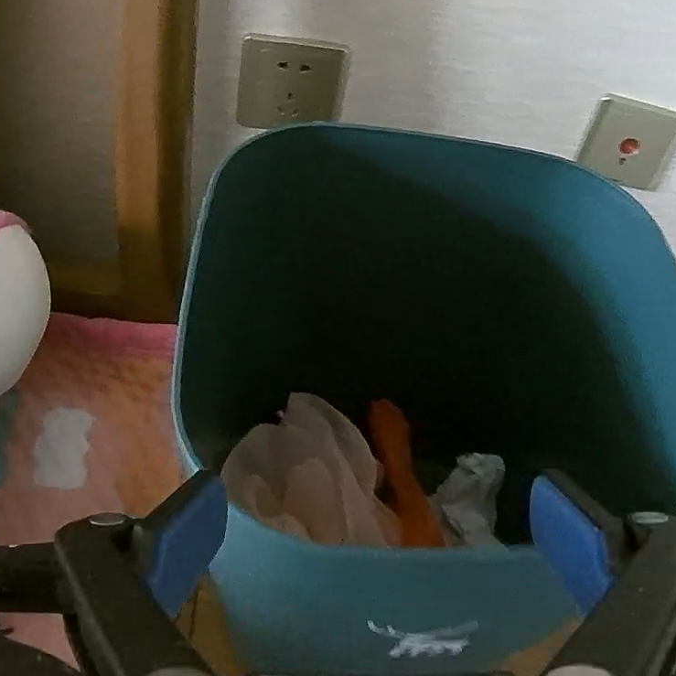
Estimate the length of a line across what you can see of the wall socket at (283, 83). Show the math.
Physical size ≈ 8.3 cm
Opposite edges: (239, 79), (343, 90)
Apparent size = sqrt((343 - 239)^2 + (90 - 79)^2) = 105 px
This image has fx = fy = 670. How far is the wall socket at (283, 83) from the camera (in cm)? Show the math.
Depth = focal length * physical size / apparent size = 670 * 8.3 / 105 = 53.0 cm
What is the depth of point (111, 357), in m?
0.50
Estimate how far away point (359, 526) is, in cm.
37.4
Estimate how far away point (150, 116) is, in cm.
39.7
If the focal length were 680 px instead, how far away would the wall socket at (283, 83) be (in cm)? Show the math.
Depth = focal length * physical size / apparent size = 680 * 8.3 / 105 = 53.8 cm
